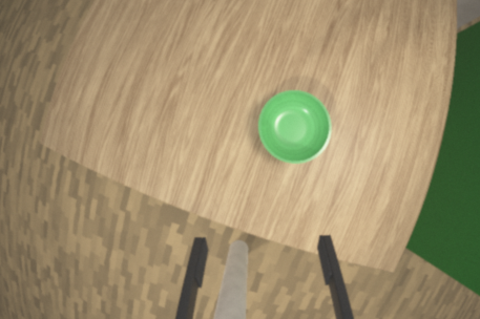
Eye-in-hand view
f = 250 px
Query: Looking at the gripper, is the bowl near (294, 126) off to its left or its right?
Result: right
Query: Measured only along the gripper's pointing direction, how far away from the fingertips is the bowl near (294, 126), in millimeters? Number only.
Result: 199
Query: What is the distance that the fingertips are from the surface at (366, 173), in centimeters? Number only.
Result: 23.9
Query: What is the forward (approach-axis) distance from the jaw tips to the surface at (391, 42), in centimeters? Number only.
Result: 27.0
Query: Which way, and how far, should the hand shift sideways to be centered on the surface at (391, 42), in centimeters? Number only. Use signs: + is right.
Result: +20.6
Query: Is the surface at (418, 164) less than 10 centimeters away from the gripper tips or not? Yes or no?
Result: No
